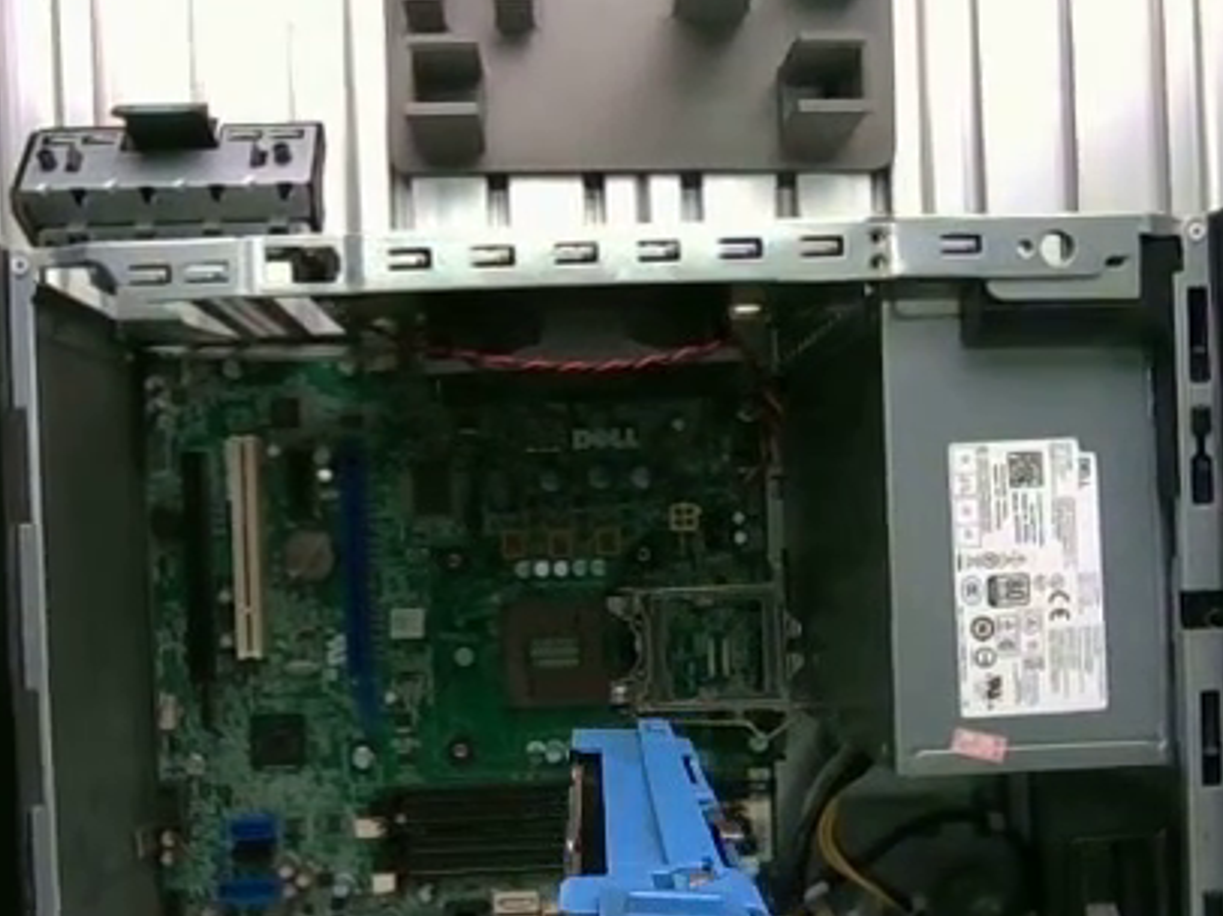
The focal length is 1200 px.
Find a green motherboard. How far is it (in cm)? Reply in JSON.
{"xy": [423, 570], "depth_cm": 47.0}
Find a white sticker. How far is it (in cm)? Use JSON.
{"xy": [1025, 495], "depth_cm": 33.6}
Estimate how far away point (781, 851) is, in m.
0.48
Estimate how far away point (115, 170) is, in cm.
35.2
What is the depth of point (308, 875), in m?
0.47
